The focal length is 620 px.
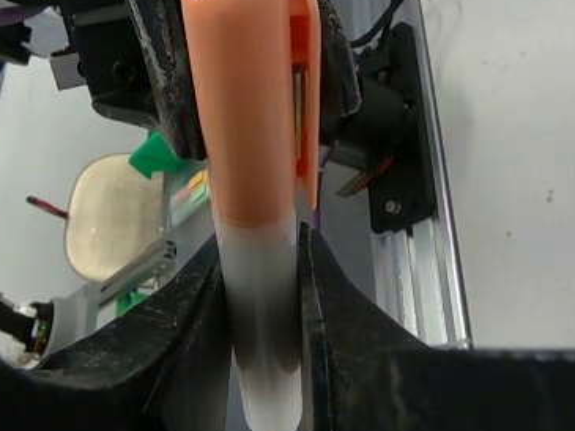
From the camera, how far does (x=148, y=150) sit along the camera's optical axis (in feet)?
2.99

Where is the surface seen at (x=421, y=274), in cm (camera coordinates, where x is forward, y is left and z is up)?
(50.5, -10.8, -4.7)

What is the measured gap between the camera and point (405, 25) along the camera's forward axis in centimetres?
57.3

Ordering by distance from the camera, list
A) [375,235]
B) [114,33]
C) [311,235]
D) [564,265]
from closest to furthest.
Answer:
[311,235]
[114,33]
[564,265]
[375,235]

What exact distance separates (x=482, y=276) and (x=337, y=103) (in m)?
0.37

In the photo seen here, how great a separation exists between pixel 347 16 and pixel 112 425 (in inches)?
26.71

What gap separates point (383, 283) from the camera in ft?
1.77

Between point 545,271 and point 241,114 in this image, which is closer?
point 241,114

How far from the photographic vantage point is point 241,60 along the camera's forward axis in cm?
8.4

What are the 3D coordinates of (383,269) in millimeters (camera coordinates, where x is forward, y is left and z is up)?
(542, -83, -46)

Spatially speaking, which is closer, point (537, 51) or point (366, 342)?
point (366, 342)

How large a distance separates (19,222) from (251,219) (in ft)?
6.81

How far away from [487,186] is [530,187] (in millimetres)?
38

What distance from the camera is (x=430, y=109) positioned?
53.3 cm

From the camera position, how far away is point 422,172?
51.4 cm

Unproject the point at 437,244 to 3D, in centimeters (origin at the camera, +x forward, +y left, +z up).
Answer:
(49.7, -11.9, -2.3)

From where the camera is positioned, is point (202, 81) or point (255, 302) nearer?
point (202, 81)

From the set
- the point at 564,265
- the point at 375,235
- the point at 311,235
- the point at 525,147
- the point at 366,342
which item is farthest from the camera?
the point at 375,235

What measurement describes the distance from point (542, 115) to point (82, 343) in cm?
42.6

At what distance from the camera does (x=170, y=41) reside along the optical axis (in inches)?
4.24

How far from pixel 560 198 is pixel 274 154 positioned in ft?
1.21

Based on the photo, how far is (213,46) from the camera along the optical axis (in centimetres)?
8.2

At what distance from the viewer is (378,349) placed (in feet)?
0.25
